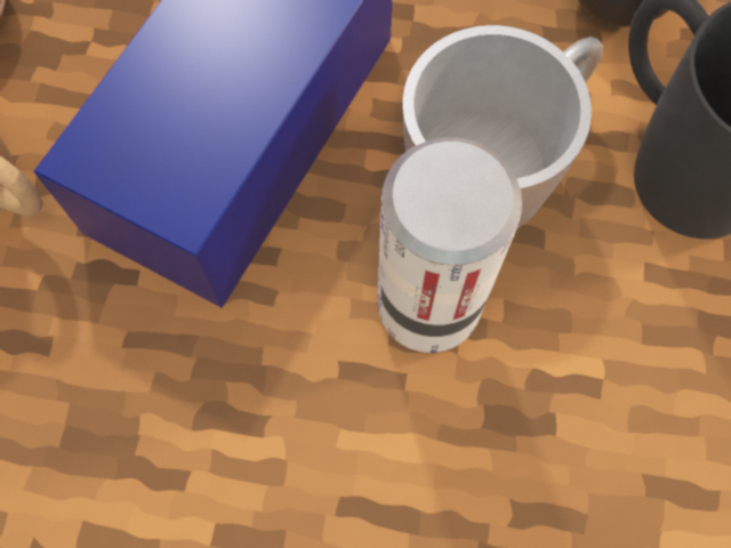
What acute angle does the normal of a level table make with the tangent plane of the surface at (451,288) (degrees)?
0 deg
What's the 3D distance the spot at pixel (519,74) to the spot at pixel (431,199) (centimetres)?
15 centimetres
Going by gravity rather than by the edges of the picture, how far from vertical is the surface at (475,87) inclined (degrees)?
6 deg
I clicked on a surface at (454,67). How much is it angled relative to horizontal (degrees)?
86 deg
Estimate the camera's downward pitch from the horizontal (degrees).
70 deg
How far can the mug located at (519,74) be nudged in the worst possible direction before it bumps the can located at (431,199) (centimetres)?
1 centimetre
